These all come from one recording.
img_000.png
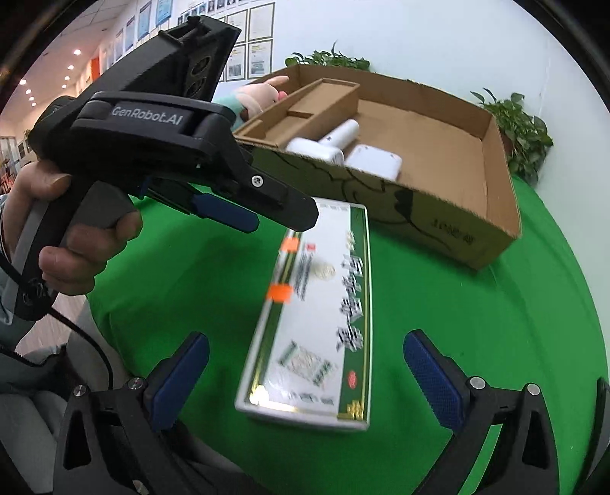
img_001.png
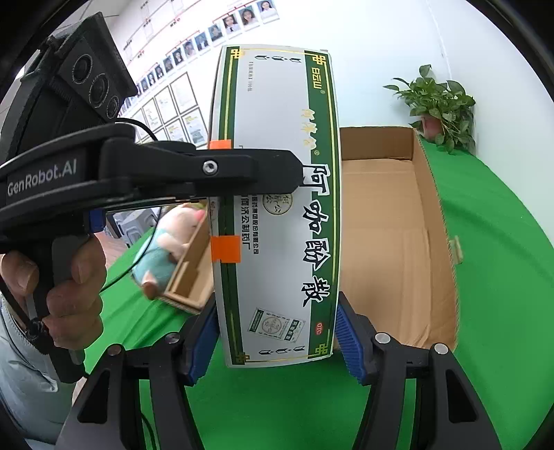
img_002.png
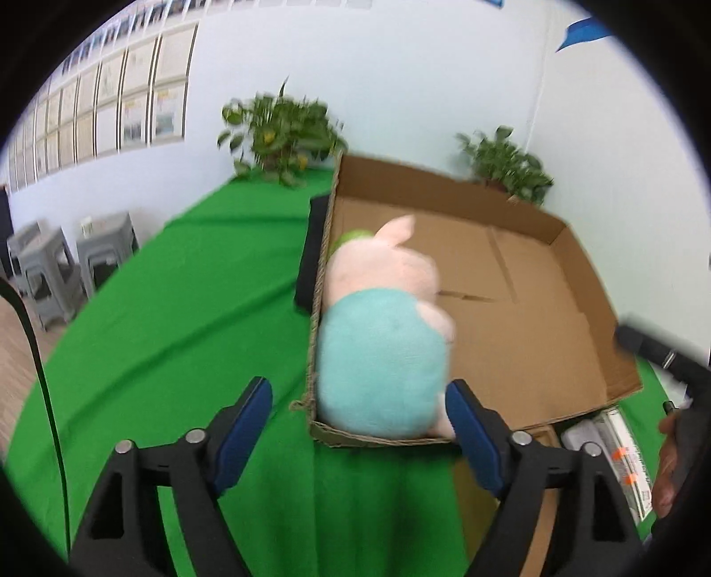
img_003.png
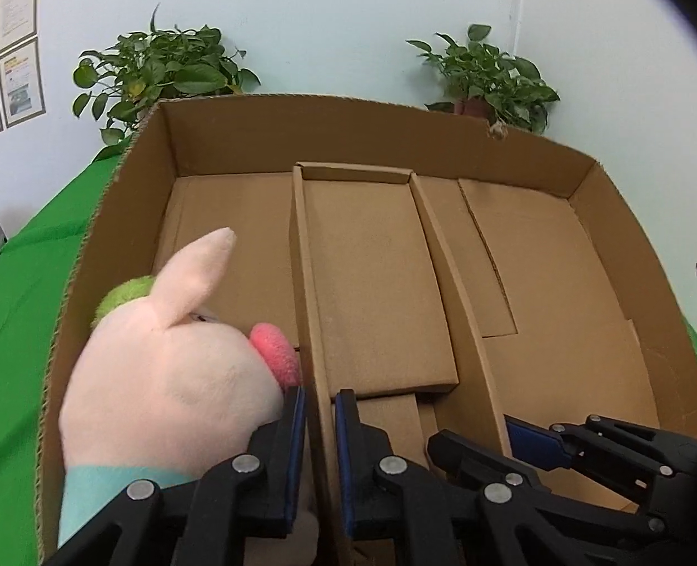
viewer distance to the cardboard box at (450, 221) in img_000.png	6.5 in.
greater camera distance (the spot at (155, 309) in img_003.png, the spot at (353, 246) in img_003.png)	The spot at (353, 246) in img_003.png.
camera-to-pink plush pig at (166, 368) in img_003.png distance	3.7 in.
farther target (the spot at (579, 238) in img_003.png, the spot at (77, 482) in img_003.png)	The spot at (579, 238) in img_003.png.
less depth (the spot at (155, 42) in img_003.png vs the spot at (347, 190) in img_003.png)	The spot at (347, 190) in img_003.png.
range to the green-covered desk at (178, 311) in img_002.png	11.1 in.
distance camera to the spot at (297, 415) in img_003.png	4.0 in.
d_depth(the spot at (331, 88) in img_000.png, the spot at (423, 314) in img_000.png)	6.3 in.
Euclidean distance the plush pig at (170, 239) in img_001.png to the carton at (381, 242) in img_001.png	12.3 in.
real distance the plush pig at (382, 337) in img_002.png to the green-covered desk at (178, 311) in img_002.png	10.4 in.
